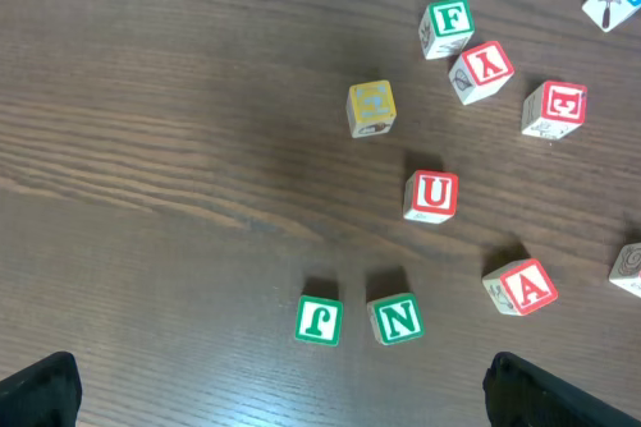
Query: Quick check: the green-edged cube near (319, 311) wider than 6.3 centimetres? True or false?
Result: false
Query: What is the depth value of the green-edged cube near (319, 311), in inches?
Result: The green-edged cube near (319, 311) lies at roughly 11 inches from the camera.
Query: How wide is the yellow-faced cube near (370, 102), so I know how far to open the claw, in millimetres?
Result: To fit around the yellow-faced cube near (370, 102), the fingers should spread 35 millimetres.
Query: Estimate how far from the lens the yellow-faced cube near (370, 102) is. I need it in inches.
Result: The yellow-faced cube near (370, 102) sits 12 inches from the camera.
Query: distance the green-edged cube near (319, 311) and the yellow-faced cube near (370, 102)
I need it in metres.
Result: The distance of the green-edged cube near (319, 311) from the yellow-faced cube near (370, 102) is about 0.16 metres.
